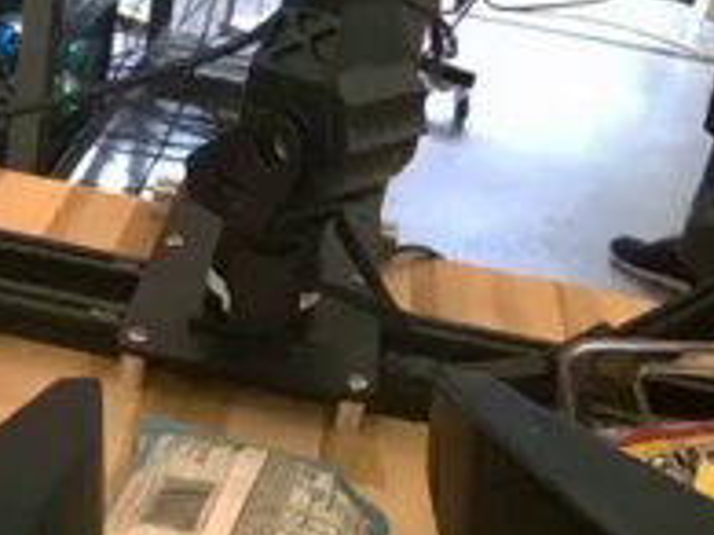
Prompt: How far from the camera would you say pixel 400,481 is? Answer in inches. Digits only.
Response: 21.9

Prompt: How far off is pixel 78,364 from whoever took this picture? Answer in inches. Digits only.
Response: 22.6

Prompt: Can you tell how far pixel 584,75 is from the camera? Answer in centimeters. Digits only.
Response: 420.6

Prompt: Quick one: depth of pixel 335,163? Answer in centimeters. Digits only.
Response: 52.2

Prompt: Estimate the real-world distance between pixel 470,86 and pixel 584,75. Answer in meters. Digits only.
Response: 0.540

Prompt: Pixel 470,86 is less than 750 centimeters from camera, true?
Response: Yes

